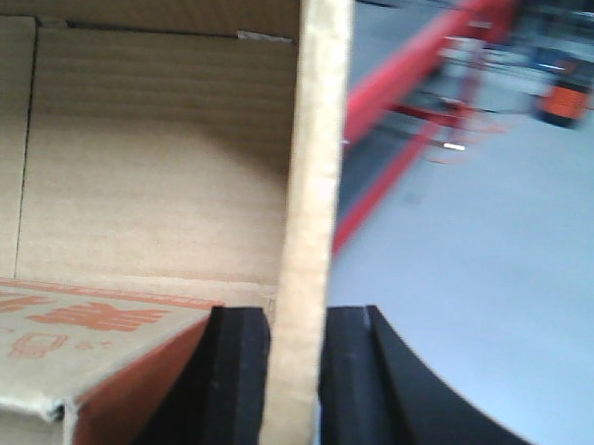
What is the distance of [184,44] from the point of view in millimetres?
272

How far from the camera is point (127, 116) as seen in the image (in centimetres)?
27.1

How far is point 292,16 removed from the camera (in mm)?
220

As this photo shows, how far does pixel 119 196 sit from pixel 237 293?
0.281 ft

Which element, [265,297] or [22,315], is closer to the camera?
[22,315]

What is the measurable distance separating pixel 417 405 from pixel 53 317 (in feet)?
0.547

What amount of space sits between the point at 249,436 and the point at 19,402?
74 mm

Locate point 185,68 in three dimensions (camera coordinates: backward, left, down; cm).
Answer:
(-27.2, 6.3, -8.7)

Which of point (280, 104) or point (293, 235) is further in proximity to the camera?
point (280, 104)

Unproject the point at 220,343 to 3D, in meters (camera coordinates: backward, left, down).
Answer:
(-0.092, 0.014, 0.023)

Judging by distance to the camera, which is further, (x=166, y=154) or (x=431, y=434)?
(x=166, y=154)

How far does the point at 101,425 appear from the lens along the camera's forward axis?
0.128 metres

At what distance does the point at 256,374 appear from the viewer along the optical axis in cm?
8.6

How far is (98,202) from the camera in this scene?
27.4cm

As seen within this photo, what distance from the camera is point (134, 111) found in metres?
0.271

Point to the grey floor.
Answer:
(495,244)

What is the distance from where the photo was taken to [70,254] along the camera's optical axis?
10.84 inches

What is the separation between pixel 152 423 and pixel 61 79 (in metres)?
0.256
